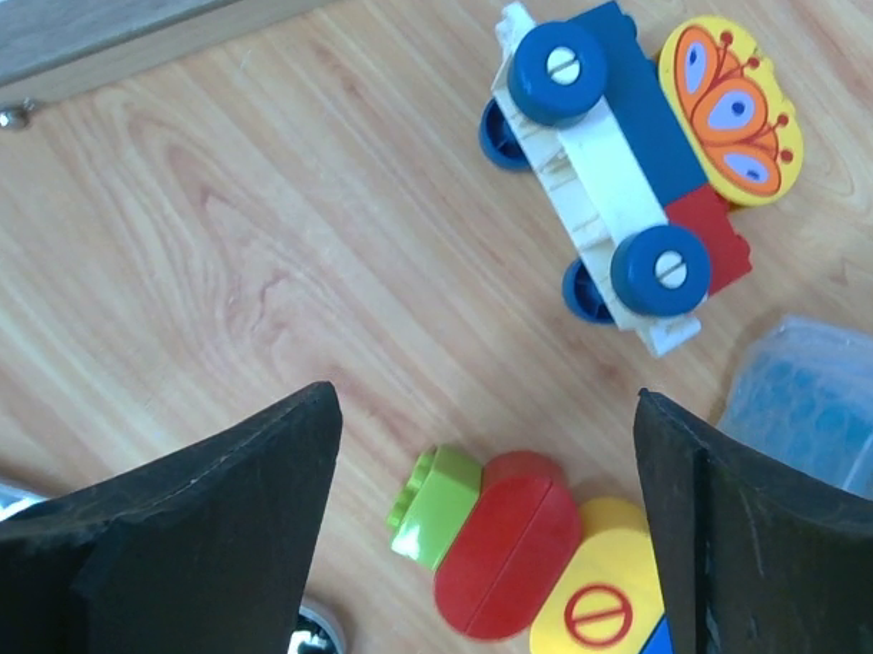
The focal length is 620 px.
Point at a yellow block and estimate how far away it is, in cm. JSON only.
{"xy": [736, 113], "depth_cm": 19.7}
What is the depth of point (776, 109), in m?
0.201
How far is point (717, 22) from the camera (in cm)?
19.7
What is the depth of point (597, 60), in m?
0.170
